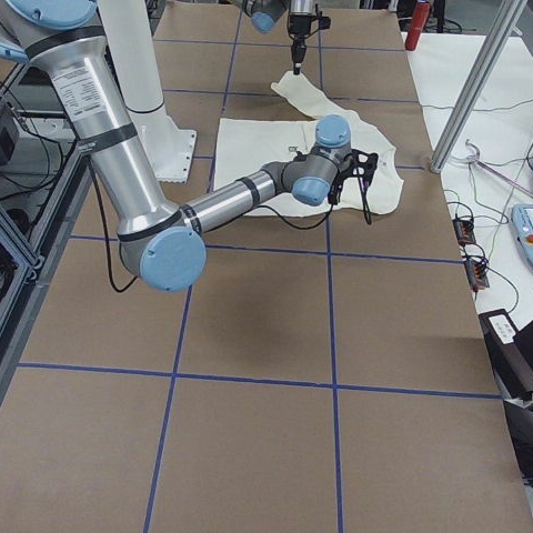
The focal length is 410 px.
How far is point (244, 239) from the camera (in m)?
1.274
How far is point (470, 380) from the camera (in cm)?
102.0
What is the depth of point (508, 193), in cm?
153.5
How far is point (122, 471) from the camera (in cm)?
90.2
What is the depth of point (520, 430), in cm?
101.1
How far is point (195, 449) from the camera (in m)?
0.929
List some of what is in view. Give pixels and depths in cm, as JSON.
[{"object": "small black relay board", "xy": [464, 229], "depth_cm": 138.1}, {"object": "aluminium frame post", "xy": [493, 49], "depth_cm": 107.2}, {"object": "red bottle", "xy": [420, 19], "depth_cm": 198.1}, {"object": "metal stick with hook", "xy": [476, 158], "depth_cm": 163.7}, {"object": "black power adapter box", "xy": [500, 333], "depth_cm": 112.8}]
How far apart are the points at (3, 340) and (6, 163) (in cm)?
113.4
